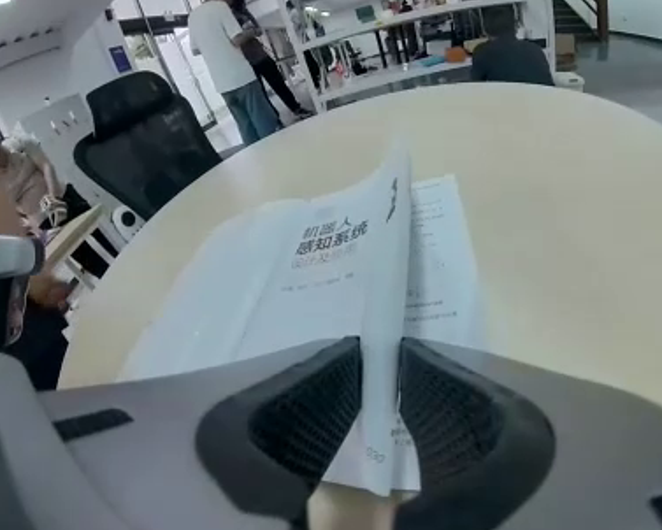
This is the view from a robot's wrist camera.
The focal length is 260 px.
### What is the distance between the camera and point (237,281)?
About 27.8 centimeters.

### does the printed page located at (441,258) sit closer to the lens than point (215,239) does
Yes.

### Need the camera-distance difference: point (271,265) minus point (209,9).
About -115.5 centimeters.

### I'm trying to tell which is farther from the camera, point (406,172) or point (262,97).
Point (262,97) sits farther back.

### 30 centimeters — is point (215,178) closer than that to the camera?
No.

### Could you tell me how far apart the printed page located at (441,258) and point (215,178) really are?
Estimated: 58.7 centimeters.

